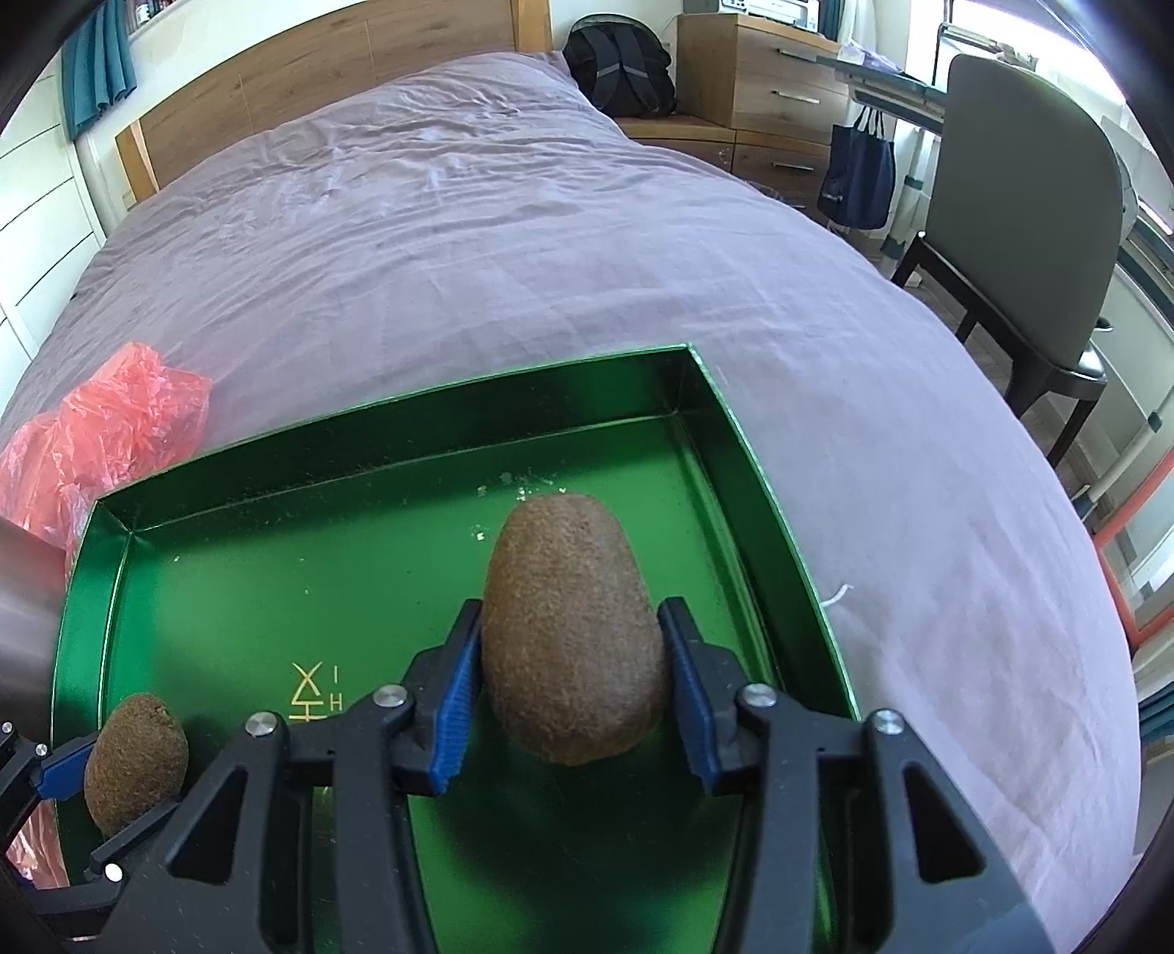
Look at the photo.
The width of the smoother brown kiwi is 4 cm.
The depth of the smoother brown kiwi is 9 cm.
